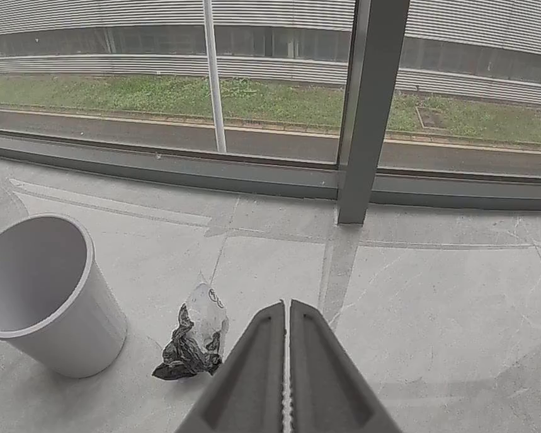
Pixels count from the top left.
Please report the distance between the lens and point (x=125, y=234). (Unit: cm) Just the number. 79.4
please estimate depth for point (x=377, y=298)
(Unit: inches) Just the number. 26.6
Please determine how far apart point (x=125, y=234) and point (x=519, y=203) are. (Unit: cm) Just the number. 105.6
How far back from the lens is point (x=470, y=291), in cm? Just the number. 66.5
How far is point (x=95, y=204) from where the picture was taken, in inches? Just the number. 33.8
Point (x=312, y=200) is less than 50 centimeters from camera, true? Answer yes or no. no
